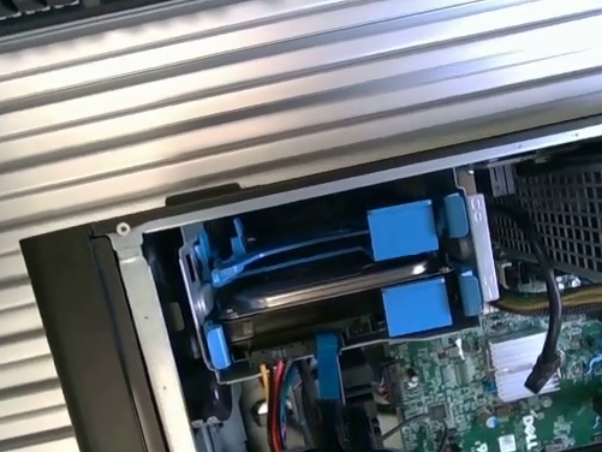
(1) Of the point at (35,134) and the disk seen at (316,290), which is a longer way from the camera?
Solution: point at (35,134)
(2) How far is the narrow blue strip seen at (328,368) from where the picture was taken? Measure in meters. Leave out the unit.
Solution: 0.185
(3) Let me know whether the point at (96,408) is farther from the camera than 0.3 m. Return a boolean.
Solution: false
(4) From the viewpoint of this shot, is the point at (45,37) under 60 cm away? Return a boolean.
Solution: true
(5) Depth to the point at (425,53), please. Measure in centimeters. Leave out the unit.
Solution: 34.4
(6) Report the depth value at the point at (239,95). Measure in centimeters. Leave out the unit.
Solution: 34.4
